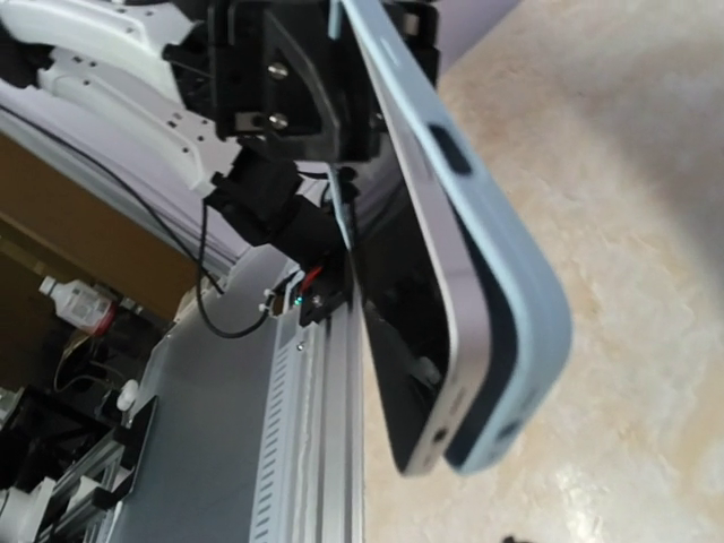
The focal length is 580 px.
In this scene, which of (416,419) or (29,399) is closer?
(416,419)

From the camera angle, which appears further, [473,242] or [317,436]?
[317,436]

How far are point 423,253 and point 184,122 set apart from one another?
1.424 feet

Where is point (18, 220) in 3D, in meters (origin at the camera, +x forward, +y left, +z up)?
(1.526, 0.979, 0.150)

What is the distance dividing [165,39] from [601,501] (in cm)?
37.3

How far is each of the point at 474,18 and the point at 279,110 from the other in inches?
21.04

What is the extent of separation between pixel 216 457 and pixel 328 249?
242 millimetres

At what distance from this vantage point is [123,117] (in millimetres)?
481

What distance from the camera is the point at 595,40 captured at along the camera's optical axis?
0.453 metres

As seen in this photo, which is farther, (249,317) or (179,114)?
(249,317)

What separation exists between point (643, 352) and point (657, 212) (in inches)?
3.49

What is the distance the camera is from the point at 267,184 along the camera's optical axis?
544mm

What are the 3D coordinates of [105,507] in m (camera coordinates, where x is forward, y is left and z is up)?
(0.706, 0.336, -0.316)

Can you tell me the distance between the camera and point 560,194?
0.382 m

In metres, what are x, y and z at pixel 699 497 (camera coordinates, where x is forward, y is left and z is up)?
(0.204, -0.139, -0.091)

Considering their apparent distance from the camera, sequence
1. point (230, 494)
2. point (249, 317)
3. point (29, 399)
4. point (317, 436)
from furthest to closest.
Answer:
point (29, 399) > point (249, 317) > point (230, 494) > point (317, 436)

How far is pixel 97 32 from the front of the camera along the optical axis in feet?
1.218

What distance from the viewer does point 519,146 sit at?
1.495 feet

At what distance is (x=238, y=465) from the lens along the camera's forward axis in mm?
513

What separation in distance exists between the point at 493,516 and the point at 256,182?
37.2 centimetres

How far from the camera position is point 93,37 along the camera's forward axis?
0.378 metres

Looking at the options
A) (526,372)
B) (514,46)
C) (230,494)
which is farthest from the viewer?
(514,46)

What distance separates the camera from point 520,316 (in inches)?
3.95
